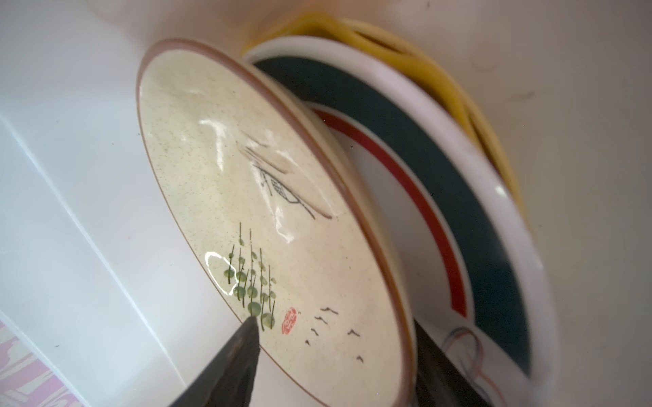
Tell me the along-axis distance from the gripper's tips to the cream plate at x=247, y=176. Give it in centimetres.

5.4 centimetres

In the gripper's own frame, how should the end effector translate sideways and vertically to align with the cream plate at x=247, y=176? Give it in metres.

left by 0.042 metres; up by 0.042 metres

